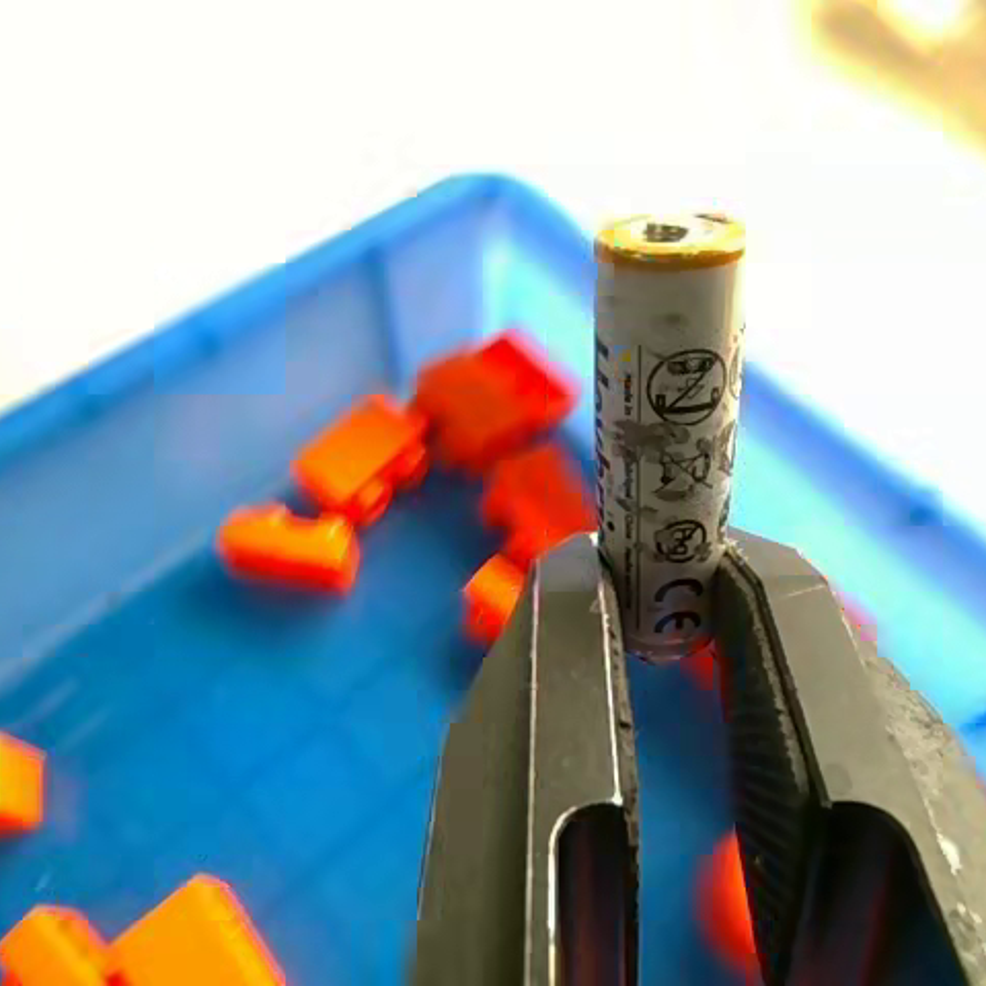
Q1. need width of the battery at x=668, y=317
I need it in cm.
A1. 1.4 cm

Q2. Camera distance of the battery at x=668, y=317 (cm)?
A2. 7.3 cm

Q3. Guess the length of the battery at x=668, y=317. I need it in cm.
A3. 4.8 cm

